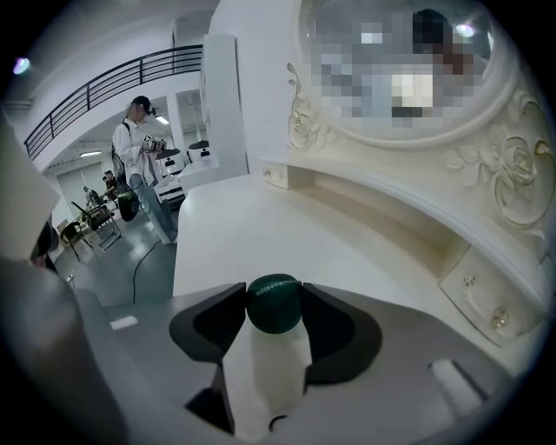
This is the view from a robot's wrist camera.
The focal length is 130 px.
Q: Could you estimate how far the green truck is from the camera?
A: not in view
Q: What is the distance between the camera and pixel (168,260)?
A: 108.5 cm
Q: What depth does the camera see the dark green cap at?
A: 8.7 cm
